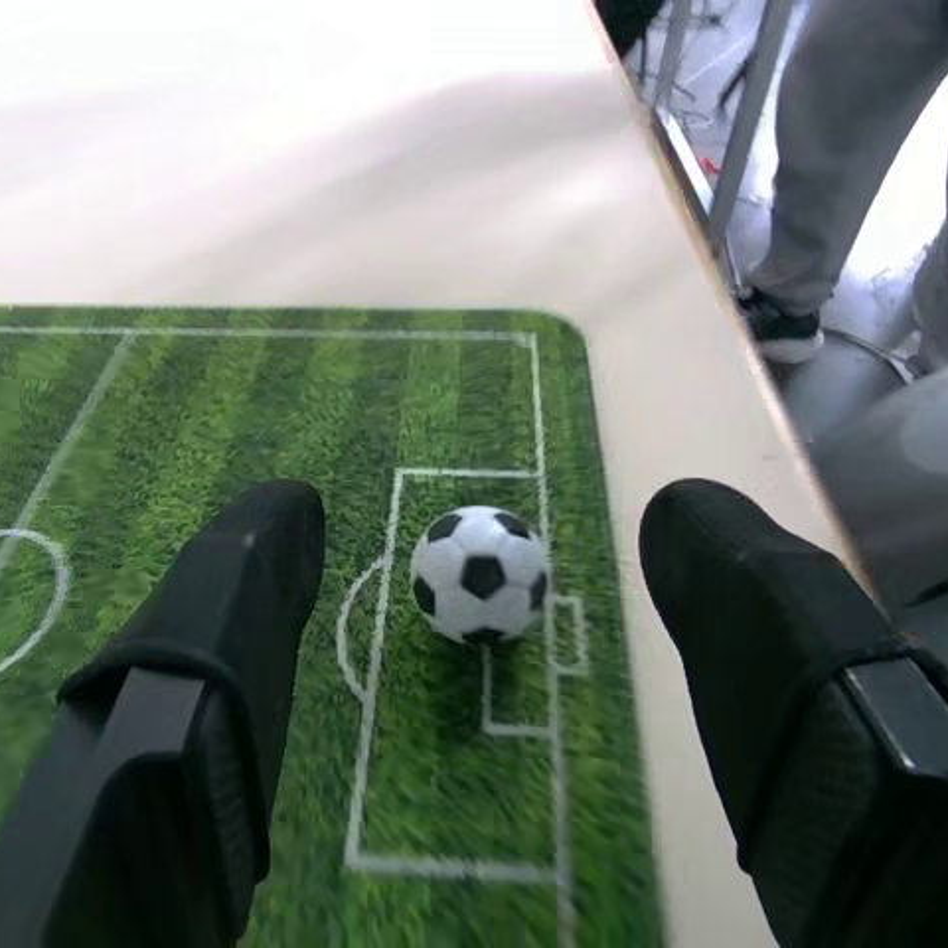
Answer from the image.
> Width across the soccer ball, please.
I'd say 0.022 m.
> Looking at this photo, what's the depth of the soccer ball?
It's 0.122 m away.
